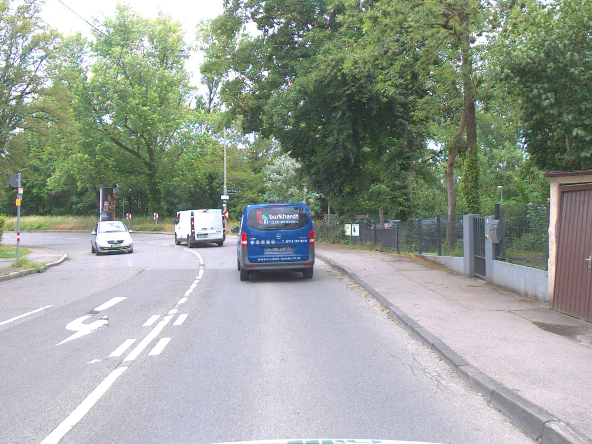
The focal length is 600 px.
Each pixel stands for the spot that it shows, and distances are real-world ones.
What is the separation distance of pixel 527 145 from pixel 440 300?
4.07 meters

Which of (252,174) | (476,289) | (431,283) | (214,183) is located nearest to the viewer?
(476,289)

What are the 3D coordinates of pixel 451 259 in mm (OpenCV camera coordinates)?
(4074, 938, 15634)

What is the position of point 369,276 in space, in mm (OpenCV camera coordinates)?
(1747, 1232, 14121)

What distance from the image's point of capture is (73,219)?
61.9 metres

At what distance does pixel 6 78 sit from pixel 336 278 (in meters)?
31.5

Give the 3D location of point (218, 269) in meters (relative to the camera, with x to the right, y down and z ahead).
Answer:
(-2.37, 1.38, 18.41)

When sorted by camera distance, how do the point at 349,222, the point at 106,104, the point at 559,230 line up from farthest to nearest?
the point at 106,104
the point at 349,222
the point at 559,230

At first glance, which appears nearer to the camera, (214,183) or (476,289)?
(476,289)

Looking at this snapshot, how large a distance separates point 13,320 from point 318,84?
17214 millimetres

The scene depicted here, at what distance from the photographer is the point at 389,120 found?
2840 cm

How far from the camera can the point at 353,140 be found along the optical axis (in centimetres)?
2612

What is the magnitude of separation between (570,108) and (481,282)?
419cm

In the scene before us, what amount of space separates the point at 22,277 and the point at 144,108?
31.0 metres

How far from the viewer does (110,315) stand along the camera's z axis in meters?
10.0

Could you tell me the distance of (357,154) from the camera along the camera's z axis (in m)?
26.8

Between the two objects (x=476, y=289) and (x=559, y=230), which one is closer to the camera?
(x=559, y=230)

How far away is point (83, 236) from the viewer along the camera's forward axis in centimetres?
4898

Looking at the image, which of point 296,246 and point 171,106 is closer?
point 296,246

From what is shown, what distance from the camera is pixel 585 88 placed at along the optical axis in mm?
9833

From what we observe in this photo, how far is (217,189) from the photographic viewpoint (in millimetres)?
55511

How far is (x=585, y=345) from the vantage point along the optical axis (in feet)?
22.7

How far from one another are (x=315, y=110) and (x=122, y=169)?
1200 inches
